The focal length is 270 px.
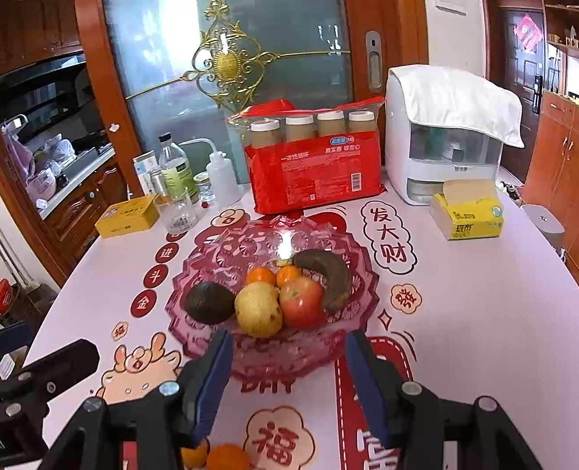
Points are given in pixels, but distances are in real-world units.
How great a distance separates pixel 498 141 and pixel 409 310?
0.424 meters

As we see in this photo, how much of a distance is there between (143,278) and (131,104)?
0.503 m

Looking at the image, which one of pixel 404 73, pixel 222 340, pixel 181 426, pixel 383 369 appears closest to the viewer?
pixel 181 426

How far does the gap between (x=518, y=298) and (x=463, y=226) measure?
170mm

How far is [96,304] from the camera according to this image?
1.428 feet

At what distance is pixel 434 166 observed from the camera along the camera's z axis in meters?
0.470

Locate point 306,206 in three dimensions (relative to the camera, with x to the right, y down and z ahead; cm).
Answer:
(3.6, -6.1, 57.3)

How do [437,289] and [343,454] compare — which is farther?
[437,289]

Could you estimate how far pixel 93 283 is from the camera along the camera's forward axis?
48.7 cm

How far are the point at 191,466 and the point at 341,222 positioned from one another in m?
0.484

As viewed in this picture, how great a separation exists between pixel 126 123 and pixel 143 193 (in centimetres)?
22.4

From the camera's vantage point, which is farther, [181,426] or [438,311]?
[438,311]

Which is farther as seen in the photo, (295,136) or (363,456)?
(295,136)

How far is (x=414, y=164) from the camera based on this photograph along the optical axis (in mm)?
479

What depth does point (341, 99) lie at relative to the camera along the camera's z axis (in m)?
0.616

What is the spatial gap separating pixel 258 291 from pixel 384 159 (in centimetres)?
51.9

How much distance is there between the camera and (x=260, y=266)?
1.307 ft

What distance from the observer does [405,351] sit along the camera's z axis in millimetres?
302

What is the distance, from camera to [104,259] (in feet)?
1.812

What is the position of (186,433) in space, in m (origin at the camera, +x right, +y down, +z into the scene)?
(-0.028, 0.052, 0.054)

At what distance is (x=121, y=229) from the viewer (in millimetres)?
616

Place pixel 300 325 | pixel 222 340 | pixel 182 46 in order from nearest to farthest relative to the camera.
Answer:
pixel 222 340, pixel 300 325, pixel 182 46

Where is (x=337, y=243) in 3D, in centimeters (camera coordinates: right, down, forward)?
(7.1, 1.2, 39.7)
